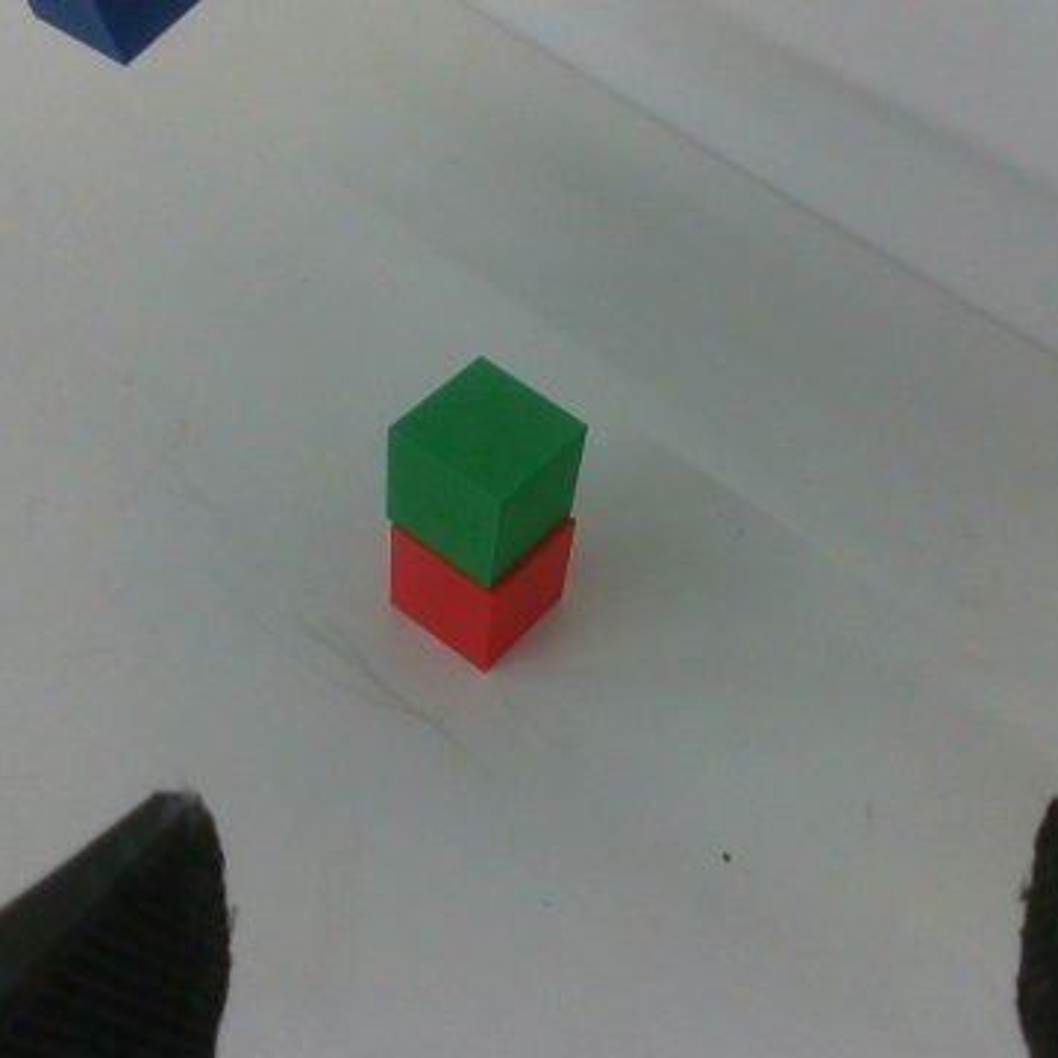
To pick up the green cube near <486, 445>, how wide is it across?
A: 0.108 m B: 0.068 m C: 0.043 m D: 0.171 m
-> B
What's the distance from my viewpoint to the red cube near <474, 615>?
A: 0.511 m B: 0.726 m
-> A
